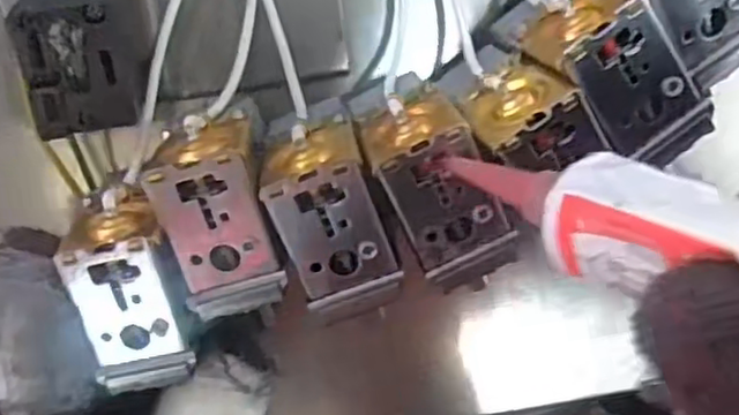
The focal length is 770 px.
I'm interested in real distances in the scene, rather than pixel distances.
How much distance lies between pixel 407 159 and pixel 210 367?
0.227ft

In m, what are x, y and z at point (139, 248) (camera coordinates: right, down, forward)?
(-0.050, 0.009, 0.165)

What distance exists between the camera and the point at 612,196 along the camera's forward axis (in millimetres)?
125

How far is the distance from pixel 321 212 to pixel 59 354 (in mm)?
66

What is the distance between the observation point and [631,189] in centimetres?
12.5

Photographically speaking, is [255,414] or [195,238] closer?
[195,238]

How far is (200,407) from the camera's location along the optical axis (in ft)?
0.61

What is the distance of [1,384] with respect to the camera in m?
0.17

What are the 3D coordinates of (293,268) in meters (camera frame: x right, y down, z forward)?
(-0.018, 0.014, 0.178)

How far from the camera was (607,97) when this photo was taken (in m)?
0.18

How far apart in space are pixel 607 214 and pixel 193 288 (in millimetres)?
96

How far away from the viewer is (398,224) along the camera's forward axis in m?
0.18

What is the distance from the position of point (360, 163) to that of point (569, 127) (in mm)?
48

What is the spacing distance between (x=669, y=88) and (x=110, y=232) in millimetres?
132

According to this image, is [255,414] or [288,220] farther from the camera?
[255,414]

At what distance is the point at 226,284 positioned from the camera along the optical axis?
179mm

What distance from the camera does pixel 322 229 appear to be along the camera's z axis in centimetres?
17.6

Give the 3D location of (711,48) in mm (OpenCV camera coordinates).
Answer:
(80, -37, 185)

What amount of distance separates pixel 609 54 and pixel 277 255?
3.43 inches

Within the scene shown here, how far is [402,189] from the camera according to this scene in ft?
0.57
